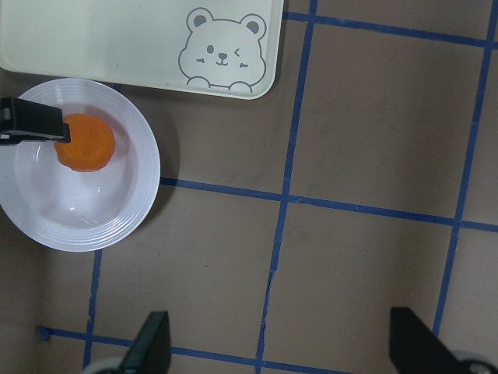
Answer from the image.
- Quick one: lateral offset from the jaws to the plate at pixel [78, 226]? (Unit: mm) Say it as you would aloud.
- Left by two hundred forty-four millimetres.
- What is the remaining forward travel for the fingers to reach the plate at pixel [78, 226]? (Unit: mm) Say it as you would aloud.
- Three hundred twenty-five millimetres.
